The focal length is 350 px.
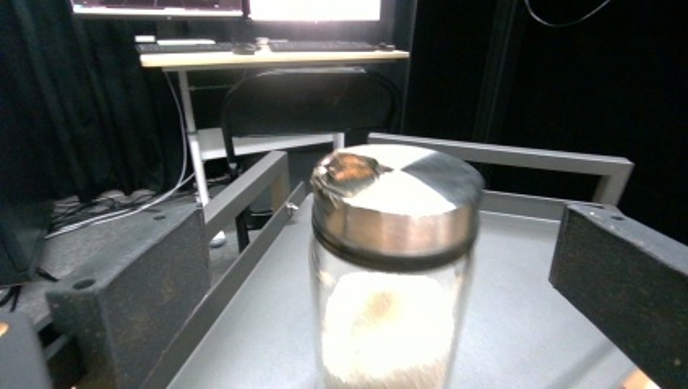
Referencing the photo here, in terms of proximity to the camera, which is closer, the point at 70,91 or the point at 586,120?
the point at 586,120

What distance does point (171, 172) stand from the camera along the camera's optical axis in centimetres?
208.5

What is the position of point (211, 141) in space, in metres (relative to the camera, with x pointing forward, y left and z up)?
(1.848, 0.694, 0.280)

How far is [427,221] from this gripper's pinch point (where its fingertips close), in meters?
0.025

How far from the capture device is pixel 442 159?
12.0 cm

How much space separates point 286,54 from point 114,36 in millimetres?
870

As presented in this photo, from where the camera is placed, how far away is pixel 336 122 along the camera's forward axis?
3.554ft

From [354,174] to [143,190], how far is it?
2.291m

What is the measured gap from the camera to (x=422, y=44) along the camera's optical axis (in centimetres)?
160.3

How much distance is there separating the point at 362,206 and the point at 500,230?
216mm

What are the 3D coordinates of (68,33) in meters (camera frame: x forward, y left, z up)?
(1.631, 1.282, 0.756)

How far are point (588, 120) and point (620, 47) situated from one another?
0.707ft

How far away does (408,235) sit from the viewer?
9.3 centimetres

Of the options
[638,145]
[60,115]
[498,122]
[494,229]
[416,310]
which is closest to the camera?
[416,310]

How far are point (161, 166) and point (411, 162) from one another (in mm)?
2224

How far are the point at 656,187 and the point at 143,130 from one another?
2.226m

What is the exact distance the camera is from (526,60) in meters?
1.248

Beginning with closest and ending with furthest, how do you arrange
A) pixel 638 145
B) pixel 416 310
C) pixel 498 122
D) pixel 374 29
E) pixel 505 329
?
1. pixel 416 310
2. pixel 505 329
3. pixel 638 145
4. pixel 498 122
5. pixel 374 29

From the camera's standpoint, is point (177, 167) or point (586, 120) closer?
point (586, 120)

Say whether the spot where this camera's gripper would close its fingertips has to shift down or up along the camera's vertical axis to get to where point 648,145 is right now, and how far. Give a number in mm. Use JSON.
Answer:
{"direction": "up", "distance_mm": 148}

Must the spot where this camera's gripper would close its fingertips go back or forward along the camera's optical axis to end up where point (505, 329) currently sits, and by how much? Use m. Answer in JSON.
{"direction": "forward", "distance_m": 0.082}

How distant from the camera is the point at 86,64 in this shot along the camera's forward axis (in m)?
1.685

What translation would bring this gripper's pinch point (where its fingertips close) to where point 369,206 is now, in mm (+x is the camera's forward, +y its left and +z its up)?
(-20, 3, 4)

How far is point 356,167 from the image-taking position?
4.49 inches

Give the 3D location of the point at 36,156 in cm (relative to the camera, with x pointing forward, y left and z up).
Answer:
(170.6, 150.1, 18.9)

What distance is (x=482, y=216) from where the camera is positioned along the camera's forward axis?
292mm

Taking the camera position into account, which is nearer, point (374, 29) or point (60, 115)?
point (60, 115)
